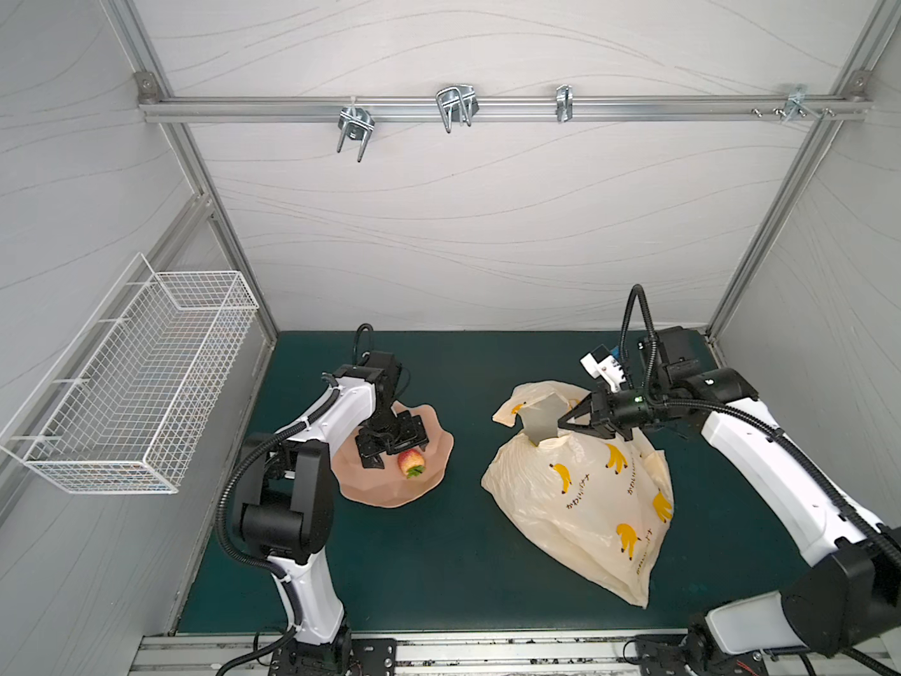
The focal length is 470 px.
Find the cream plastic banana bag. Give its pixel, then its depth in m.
(602, 508), 0.787 m
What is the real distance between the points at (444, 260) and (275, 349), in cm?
50.8
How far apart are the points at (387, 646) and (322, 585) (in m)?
0.248
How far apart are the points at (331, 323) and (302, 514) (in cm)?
82.5
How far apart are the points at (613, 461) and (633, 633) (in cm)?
29.8
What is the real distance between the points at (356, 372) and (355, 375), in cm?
1.1
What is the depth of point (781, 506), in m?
0.486
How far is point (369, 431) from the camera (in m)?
0.803
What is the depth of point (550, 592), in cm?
81.6
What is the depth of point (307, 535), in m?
0.500
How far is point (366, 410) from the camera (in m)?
0.663
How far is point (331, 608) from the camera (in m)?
0.628
